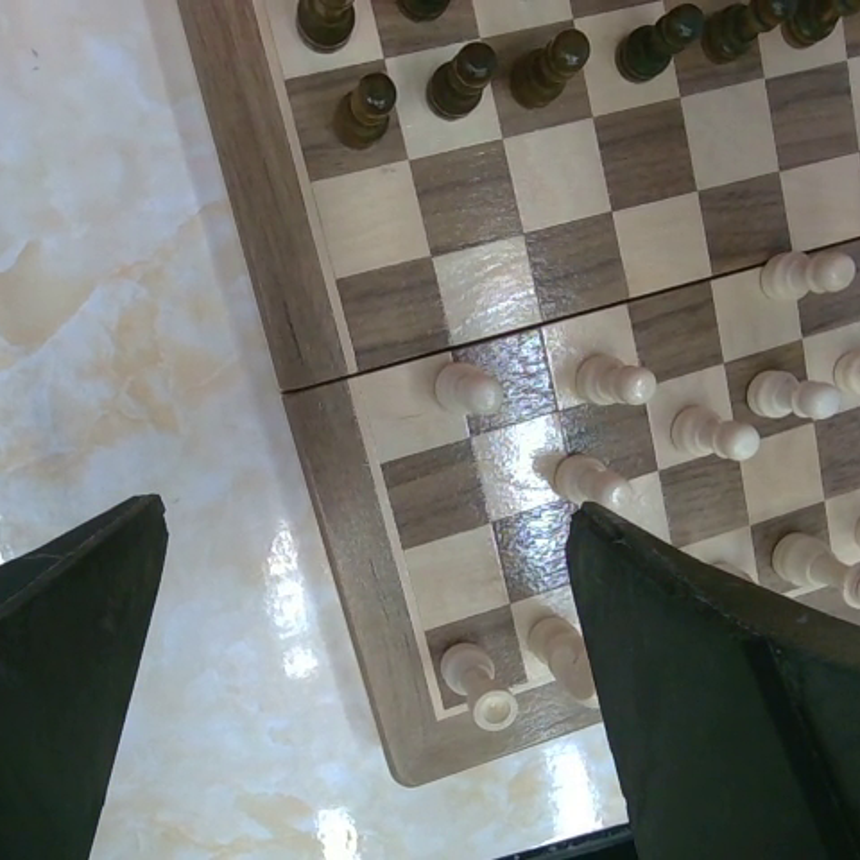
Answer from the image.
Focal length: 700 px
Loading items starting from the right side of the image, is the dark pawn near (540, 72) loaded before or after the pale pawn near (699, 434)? after
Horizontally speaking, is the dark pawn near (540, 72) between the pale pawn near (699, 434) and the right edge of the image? no
